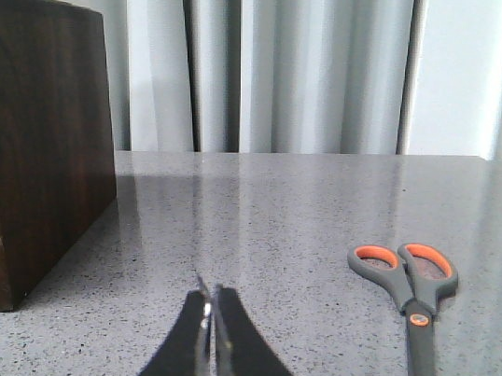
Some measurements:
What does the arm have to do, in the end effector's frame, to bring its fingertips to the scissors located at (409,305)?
134 mm right; 105 mm down; 163 mm forward
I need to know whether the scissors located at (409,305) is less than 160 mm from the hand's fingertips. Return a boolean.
False
